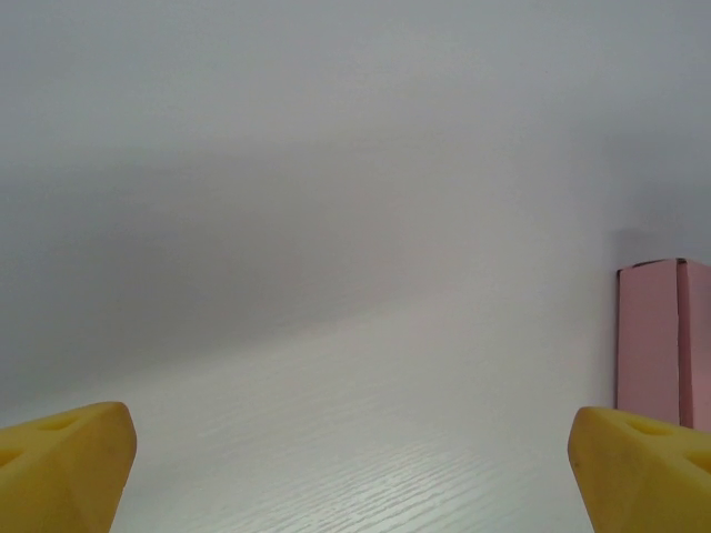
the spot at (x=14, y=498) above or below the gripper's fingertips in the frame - below
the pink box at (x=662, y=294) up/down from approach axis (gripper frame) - 56 mm down
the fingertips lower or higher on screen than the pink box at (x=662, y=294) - lower
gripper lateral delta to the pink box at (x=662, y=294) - 180 mm right
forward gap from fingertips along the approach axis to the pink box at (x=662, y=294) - 156 mm
